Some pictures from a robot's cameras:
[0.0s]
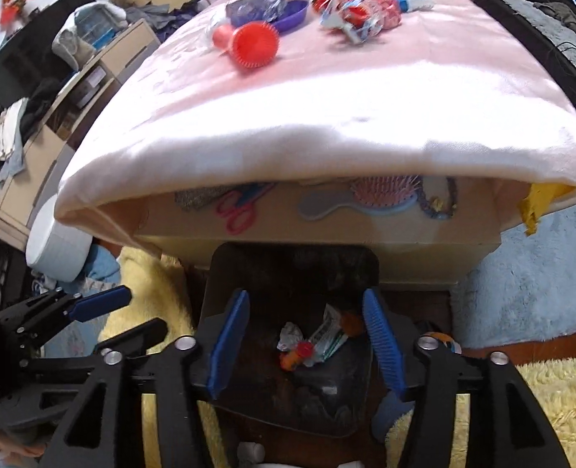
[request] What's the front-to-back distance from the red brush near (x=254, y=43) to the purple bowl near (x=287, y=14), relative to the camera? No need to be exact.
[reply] 3 cm
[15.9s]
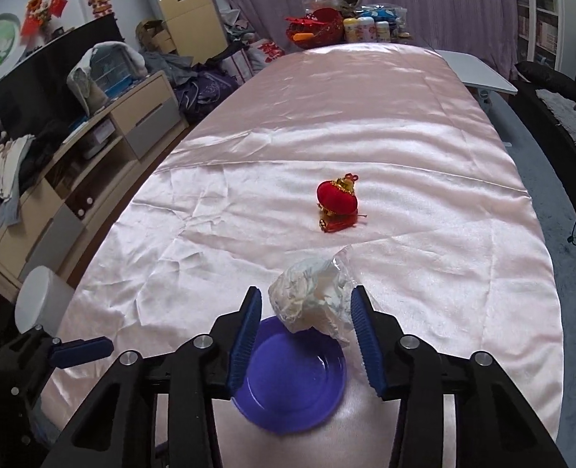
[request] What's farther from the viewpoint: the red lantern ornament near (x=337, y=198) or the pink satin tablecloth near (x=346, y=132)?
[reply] the pink satin tablecloth
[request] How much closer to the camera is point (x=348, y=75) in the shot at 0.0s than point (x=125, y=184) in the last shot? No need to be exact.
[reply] 114 cm
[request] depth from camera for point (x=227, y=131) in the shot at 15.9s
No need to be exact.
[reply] 40 cm
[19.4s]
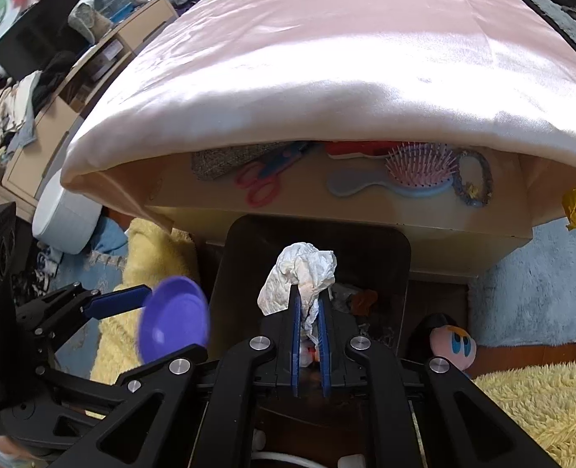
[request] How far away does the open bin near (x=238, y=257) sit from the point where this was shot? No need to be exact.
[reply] 28 cm
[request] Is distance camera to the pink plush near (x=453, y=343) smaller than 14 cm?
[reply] no
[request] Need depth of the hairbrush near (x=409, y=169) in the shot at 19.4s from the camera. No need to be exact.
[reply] 22 cm
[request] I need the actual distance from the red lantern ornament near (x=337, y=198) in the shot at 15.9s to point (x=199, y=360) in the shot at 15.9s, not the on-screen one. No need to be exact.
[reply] 17 cm
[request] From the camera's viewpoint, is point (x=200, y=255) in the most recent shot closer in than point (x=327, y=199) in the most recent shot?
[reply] no
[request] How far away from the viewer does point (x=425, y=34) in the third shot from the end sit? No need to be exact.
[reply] 13 cm
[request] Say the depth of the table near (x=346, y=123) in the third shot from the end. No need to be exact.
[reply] 11 cm
